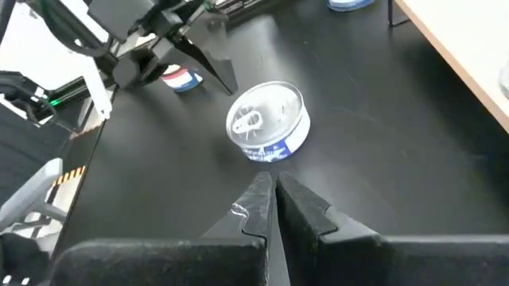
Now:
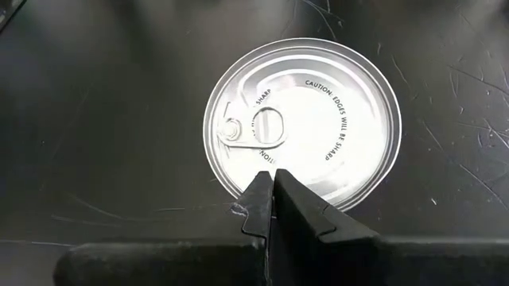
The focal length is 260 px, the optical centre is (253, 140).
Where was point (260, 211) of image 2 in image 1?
on the gripper
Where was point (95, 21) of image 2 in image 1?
[149, 154]
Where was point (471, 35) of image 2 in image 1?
[341, 112]
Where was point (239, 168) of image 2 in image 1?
hidden
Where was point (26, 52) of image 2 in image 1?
[119, 181]
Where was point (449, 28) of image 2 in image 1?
[330, 110]
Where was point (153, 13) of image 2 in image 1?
[178, 142]
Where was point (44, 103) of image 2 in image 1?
[133, 208]
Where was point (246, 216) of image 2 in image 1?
on the gripper
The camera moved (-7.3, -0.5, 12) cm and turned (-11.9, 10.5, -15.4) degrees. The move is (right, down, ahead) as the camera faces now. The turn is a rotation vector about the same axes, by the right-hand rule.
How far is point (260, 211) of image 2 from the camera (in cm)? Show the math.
In image 1: it moves with the camera, so can't triangulate
Estimated depth ≈ 7.0 cm
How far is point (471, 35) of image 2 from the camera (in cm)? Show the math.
In image 1: (341, 112)
Lens distortion: small
Corrected for the turn = (341, 112) rotated by (11.9, -10.5, 15.4) degrees = (304, 77)
Parallax in x = 304 - 471 = -167 px
Pixels from centre = 304 - 253 = 51 px
Depth = (focal length × move right - pixels from centre × move ahead) / parallax = (260 × (-7.3) - 51 × 12) / (-167) = (-1898 - 612) / (-167) = -2510 / (-167) = 15.0 cm
